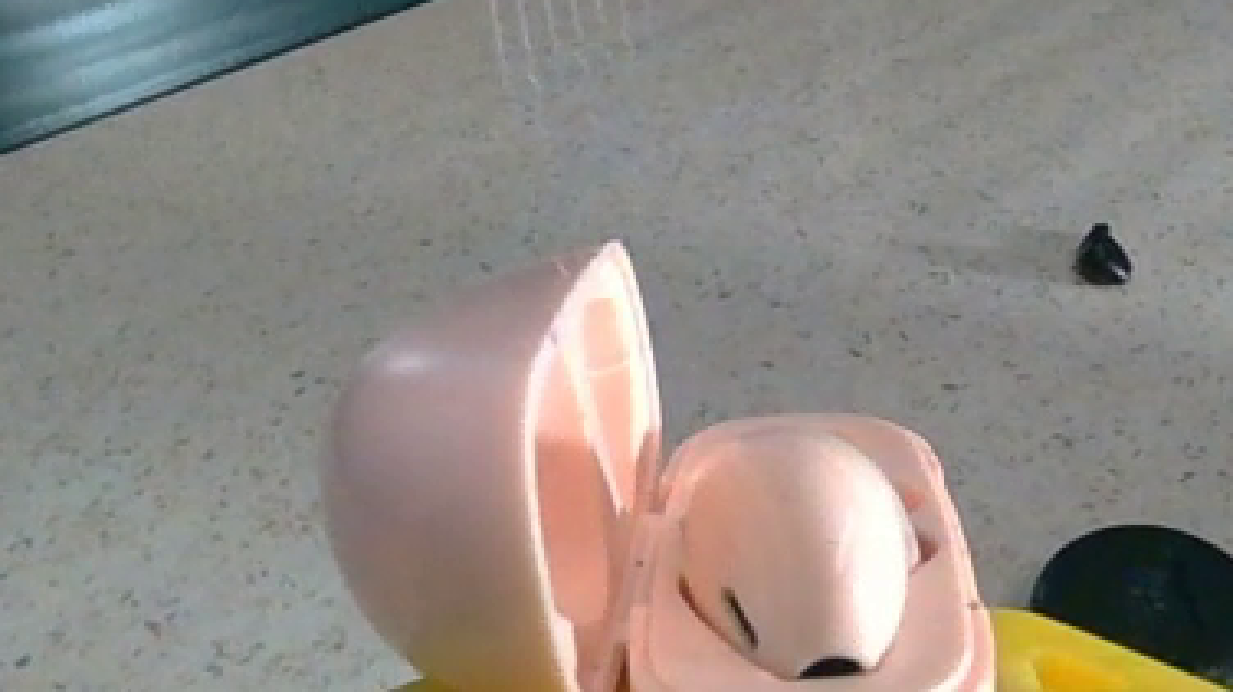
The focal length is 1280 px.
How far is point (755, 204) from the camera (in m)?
0.45
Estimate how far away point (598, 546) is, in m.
0.08
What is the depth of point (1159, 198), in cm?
44.0
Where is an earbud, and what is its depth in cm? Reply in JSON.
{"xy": [795, 529], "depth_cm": 6.9}
